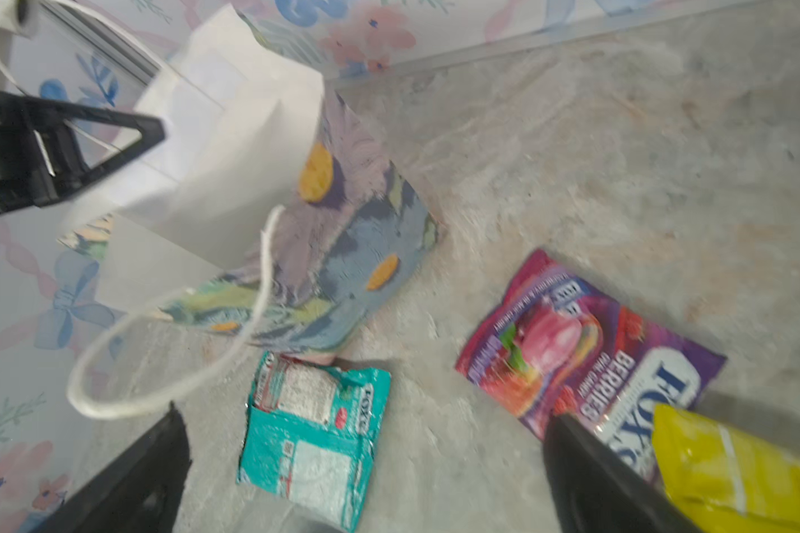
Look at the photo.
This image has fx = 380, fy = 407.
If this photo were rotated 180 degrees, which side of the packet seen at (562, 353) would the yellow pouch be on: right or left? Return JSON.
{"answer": "left"}
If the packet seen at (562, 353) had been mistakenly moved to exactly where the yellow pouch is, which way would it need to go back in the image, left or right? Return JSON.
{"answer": "left"}
